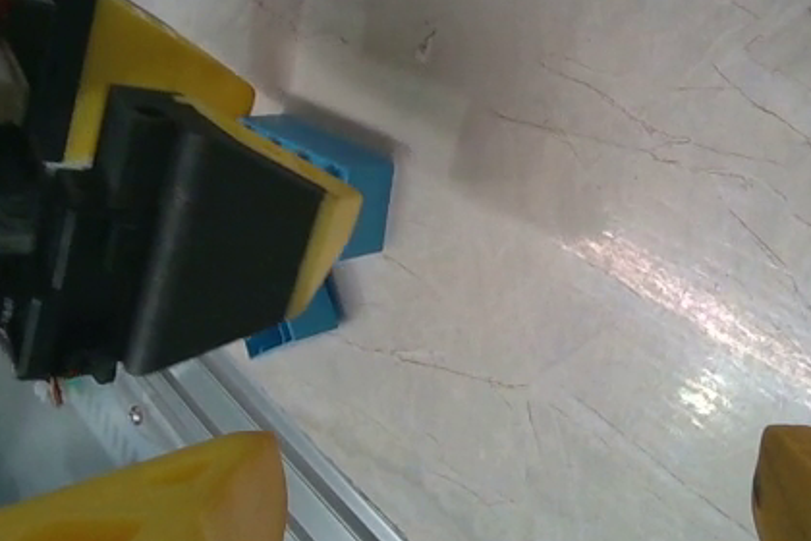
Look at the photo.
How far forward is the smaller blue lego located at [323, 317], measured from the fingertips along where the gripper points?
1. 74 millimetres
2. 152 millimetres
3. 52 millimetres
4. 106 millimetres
2. 152 millimetres
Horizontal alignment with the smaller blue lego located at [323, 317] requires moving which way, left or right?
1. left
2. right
1. left
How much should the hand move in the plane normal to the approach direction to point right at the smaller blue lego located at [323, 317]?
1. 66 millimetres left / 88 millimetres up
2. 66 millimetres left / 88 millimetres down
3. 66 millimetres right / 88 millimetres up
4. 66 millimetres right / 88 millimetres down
2. 66 millimetres left / 88 millimetres down
